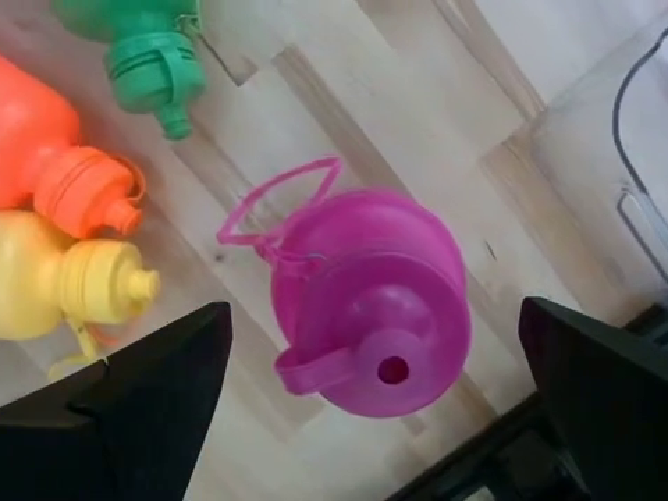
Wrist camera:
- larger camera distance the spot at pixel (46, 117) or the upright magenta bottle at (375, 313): spot at pixel (46, 117)
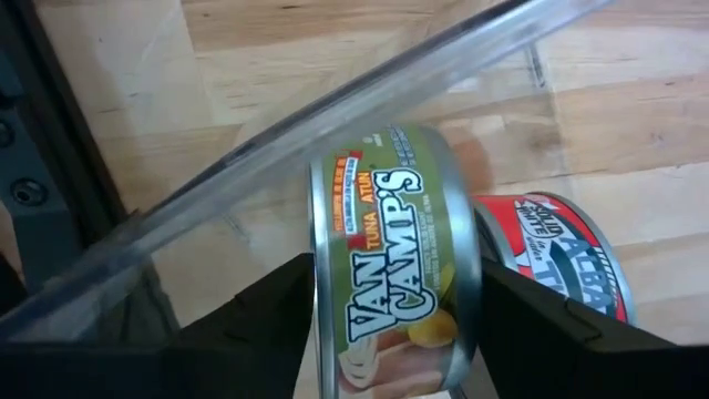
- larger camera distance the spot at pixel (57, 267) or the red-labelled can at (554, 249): spot at pixel (57, 267)
